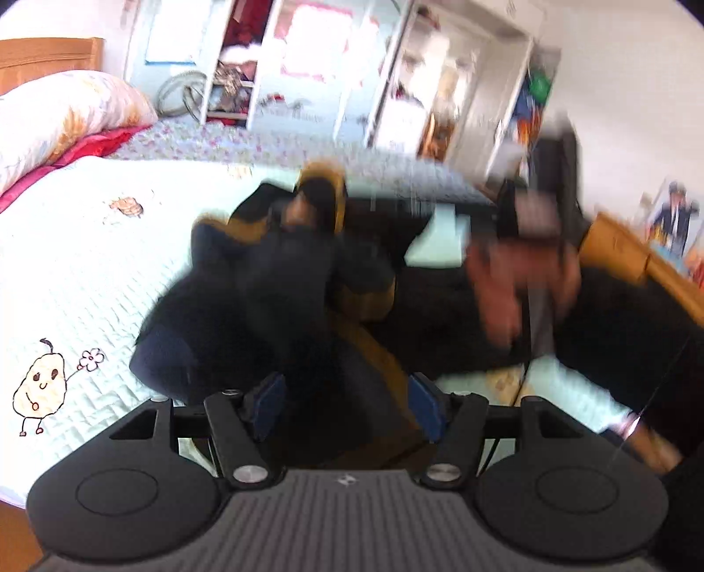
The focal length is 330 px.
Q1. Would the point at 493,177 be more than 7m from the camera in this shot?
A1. no

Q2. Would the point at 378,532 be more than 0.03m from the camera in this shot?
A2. yes

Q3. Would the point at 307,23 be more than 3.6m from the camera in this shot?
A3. no

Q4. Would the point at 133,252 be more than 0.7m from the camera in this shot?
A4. no

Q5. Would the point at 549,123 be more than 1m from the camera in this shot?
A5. yes

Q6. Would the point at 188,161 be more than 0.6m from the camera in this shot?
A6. yes

